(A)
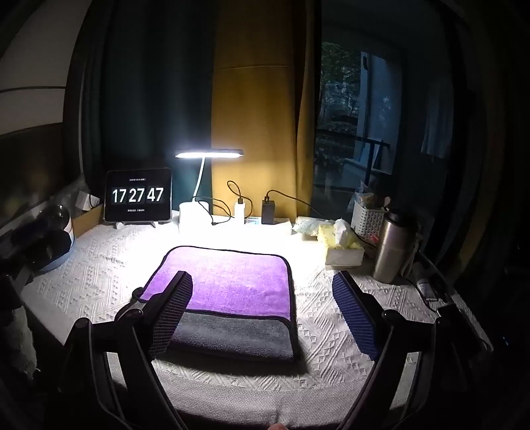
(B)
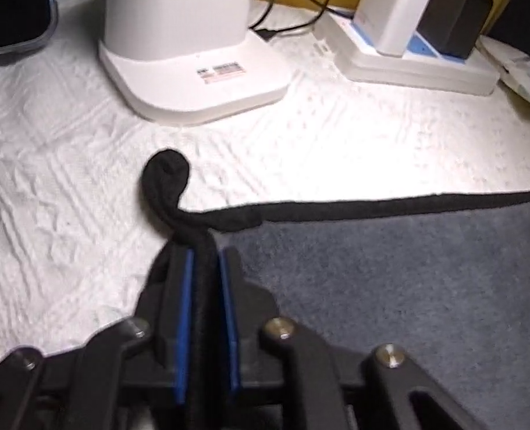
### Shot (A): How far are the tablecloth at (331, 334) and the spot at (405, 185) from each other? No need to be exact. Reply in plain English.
Straight line: 207cm.

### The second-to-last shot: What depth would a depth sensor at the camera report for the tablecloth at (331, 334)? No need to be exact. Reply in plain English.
Its depth is about 29cm.

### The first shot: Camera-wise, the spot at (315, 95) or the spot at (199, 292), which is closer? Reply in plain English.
Going with the spot at (199, 292).

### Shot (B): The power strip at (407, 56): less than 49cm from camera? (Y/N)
Y

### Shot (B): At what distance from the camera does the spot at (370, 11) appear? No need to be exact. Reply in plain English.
About 22cm.

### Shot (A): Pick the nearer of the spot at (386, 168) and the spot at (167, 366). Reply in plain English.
The nearer one is the spot at (167, 366).

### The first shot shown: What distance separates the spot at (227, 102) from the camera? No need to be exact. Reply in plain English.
About 53cm from the camera.

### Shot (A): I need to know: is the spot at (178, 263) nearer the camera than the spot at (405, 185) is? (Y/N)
Y

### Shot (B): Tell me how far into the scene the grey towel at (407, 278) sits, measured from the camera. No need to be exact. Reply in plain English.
15cm, roughly.

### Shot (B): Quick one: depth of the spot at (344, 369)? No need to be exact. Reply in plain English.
Approximately 7cm.

